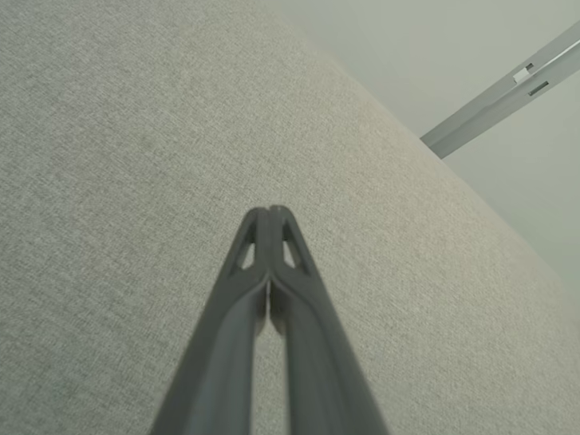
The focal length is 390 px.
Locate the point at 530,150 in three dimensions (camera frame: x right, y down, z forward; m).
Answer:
(0.480, -0.135, 0.808)

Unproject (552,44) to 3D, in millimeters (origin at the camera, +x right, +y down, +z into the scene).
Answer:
(447, -296, 674)

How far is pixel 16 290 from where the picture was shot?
0.145 m

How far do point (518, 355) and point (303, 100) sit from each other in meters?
0.289

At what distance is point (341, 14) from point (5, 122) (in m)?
0.665

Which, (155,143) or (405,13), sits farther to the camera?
(405,13)

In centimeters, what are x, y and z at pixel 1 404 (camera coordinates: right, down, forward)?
(-10.6, 6.9, 13.4)

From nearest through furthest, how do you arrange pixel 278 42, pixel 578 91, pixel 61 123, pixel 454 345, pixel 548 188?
pixel 61 123 → pixel 454 345 → pixel 278 42 → pixel 578 91 → pixel 548 188

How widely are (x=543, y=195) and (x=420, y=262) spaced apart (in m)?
0.700

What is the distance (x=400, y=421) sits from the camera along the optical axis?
237mm

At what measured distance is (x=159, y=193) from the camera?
19.9 centimetres

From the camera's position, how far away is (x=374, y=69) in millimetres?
753

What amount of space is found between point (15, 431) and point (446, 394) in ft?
0.813

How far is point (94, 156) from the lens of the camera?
185 mm

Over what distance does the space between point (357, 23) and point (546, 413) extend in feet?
2.093

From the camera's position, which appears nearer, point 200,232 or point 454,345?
point 200,232

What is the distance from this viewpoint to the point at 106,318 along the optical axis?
161mm

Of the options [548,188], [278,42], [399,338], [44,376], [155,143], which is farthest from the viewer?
[548,188]

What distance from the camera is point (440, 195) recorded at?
426 millimetres

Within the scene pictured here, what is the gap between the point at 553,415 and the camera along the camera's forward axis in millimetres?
346

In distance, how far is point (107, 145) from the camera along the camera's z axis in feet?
0.629

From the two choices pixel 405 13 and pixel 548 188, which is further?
pixel 548 188

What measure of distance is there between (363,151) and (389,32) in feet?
1.500
